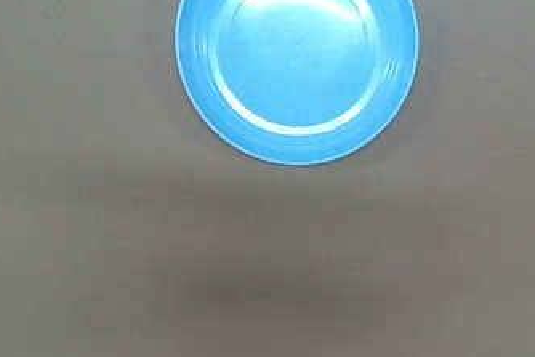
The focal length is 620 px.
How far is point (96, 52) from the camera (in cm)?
52.3
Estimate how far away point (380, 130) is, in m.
0.520
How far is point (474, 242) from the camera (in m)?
0.571
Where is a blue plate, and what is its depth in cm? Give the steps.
Location: (297, 37)
Edges: (175, 40), (418, 40)
Span in the image = 418 - 175 = 243 px
Real span ≈ 19.7 cm
Depth = focal length * real span / span in the image = 620 * 19.7 / 243 = 50.3 cm
